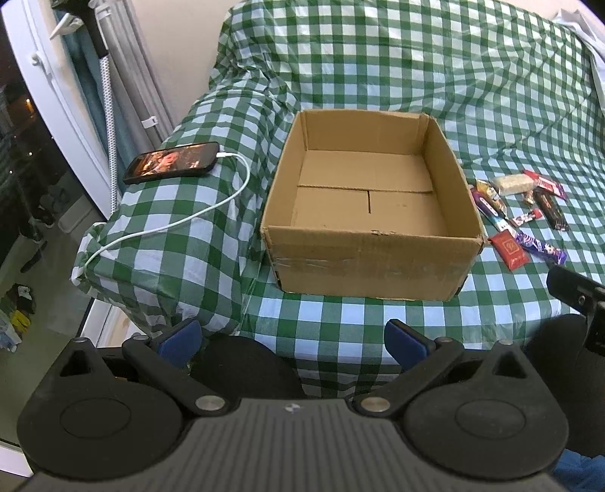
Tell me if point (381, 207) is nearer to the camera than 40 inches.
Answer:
Yes.
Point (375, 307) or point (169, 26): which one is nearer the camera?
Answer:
Point (375, 307).
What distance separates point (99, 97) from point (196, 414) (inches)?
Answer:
37.0 inches.
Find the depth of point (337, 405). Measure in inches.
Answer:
2.3 inches.
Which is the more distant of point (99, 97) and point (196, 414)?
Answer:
Point (99, 97).
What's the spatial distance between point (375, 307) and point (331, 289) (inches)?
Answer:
2.7 inches.
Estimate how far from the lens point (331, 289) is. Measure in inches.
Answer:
15.4 inches.
